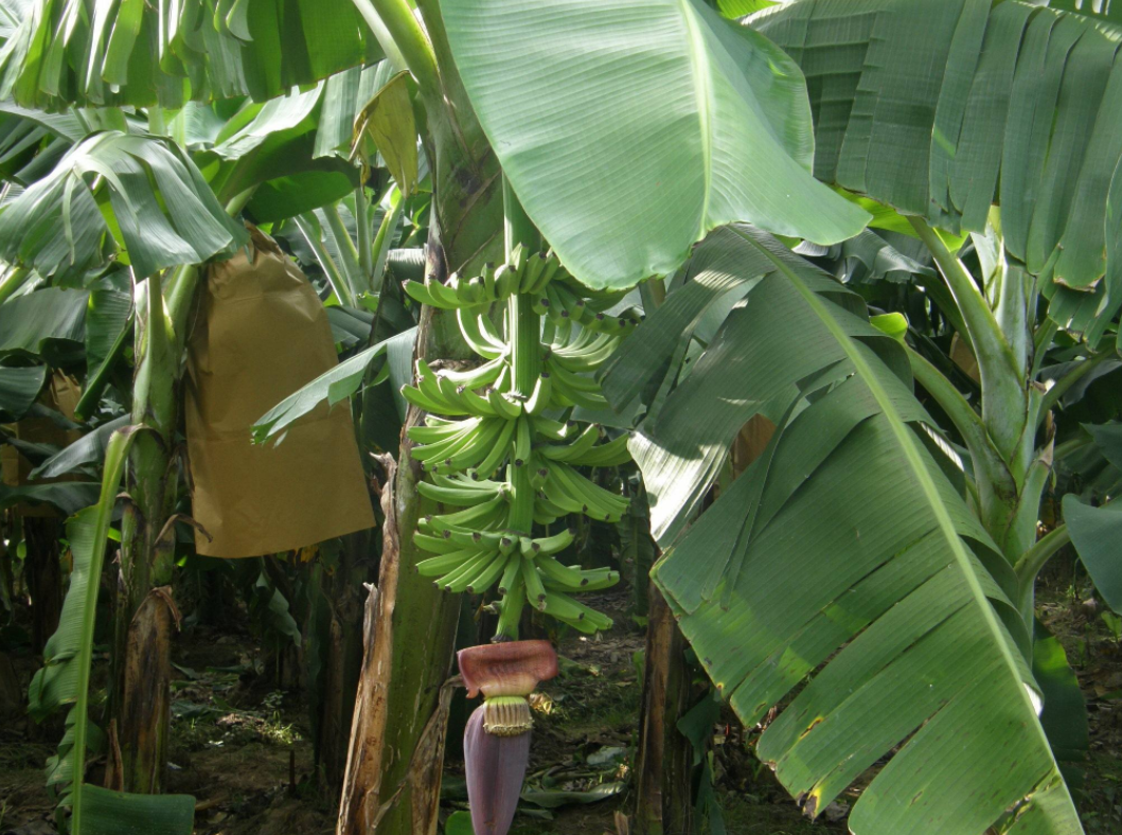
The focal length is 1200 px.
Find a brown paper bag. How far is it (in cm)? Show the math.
Location: (243, 387)
Edge pixels: (251, 228), (281, 549)
Apparent size = √((281 − 251)² + (549 − 228)²) = 322 px
True size ≈ 88.2 cm
Distance from the camera = focal length × true size ÷ apparent size = 1200 × 88.2 ÷ 322 = 328.7 cm
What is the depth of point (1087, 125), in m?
2.35
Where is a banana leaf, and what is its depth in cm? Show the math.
Location: (334, 385)
Edge pixels: (253, 432), (415, 338)
Apparent size = √((415 − 253)² + (432 − 338)²) = 187 px
True size ≈ 44.1 cm
Distance from the camera = focal length × true size ÷ apparent size = 1200 × 44.1 ÷ 187 = 283.0 cm
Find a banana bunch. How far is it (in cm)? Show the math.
Location: (516, 439)
Edge pixels: (513, 634), (519, 247)
Apparent size = √((519 − 513)² + (634 − 247)²) = 387 px
True size ≈ 68.5 cm
Distance from the camera = focal length × true size ÷ apparent size = 1200 × 68.5 ÷ 387 = 212.4 cm
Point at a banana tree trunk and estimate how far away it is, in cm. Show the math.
Location: (148, 553)
Edge pixels: (139, 792), (157, 276)
Apparent size = √((157 − 139)² + (792 − 276)²) = 516 px
True size ≈ 146.5 cm
Distance from the camera = focal length × true size ÷ apparent size = 1200 × 146.5 ÷ 516 = 340.7 cm
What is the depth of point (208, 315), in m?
3.39
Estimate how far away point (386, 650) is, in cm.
246.3
